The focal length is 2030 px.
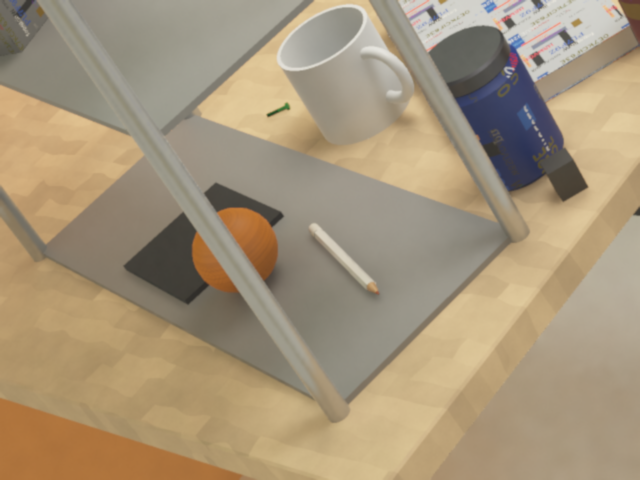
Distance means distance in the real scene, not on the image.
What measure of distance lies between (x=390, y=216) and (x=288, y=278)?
0.303ft

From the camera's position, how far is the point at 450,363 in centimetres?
140.4

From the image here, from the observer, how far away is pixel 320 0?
190.9cm

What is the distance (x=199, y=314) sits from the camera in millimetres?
1595

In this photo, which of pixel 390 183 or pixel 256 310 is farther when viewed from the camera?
pixel 390 183

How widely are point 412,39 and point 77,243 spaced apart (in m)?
0.508

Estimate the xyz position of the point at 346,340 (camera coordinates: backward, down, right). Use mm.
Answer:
(-1474, 73, 19)

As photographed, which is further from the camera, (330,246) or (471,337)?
(330,246)

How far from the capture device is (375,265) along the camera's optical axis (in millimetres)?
1527

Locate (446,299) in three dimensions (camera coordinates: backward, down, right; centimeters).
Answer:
(-145.3, 4.3, 9.1)

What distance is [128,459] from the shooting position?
234.8 centimetres

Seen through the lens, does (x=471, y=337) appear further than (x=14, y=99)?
No

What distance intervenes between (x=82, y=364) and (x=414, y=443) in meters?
0.378

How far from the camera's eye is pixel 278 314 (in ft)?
4.472

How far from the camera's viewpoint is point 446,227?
1.519 m

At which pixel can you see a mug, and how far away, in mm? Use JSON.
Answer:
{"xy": [347, 79], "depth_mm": 1648}

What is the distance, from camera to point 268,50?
1.884m

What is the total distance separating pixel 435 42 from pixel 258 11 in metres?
0.379

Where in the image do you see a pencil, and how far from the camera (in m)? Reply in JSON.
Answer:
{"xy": [343, 258], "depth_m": 1.540}
